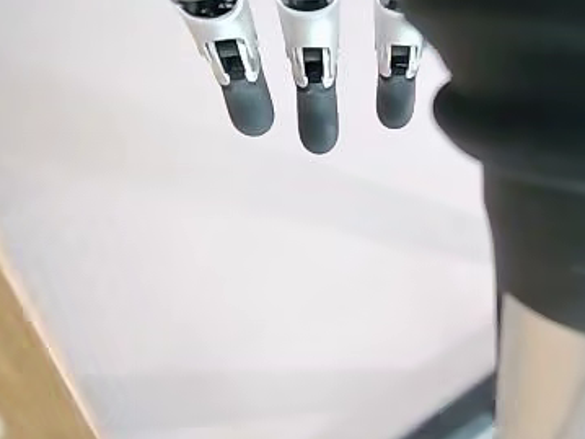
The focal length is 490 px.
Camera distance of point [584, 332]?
61 mm
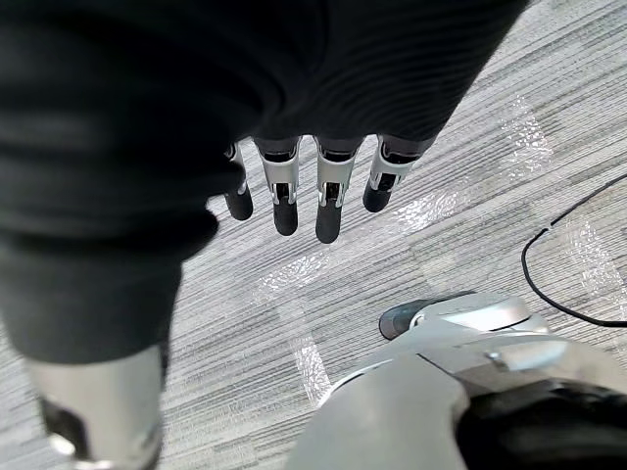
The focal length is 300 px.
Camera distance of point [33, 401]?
860 mm
